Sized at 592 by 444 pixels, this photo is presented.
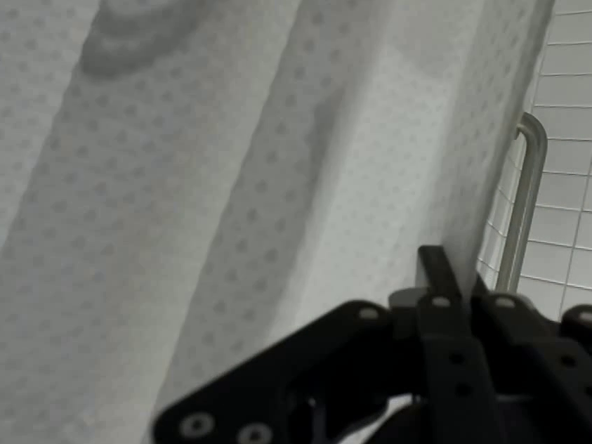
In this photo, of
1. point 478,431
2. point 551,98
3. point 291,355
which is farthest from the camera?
point 551,98

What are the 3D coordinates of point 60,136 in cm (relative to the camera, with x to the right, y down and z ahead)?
(-8.6, -3.2, 20.3)

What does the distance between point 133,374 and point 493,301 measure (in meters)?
0.139

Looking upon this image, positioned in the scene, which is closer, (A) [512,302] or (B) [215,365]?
(A) [512,302]

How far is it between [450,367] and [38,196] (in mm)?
168

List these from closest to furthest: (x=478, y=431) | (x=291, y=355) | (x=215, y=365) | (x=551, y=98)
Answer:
(x=478, y=431), (x=291, y=355), (x=215, y=365), (x=551, y=98)

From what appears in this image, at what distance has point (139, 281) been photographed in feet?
0.663

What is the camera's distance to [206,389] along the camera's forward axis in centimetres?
9.6

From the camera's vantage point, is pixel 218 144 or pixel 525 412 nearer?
pixel 525 412

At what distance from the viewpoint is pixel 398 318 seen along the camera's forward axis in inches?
4.98

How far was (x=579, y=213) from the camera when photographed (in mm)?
904

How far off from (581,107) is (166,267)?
99.3 cm

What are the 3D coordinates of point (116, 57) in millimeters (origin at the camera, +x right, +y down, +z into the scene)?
(-67, -62, 205)

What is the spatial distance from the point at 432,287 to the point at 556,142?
3.189 ft

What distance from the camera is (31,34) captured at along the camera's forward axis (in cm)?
21.6

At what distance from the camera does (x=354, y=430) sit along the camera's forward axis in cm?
11.6

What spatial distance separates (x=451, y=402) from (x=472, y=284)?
0.060 m

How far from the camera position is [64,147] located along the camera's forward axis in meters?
0.203

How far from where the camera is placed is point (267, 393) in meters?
0.094

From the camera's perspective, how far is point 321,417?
0.350 ft

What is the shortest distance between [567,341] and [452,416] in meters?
0.037

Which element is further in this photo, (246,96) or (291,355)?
(246,96)

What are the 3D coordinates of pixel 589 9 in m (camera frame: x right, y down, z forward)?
(0.596, -0.433, 0.996)
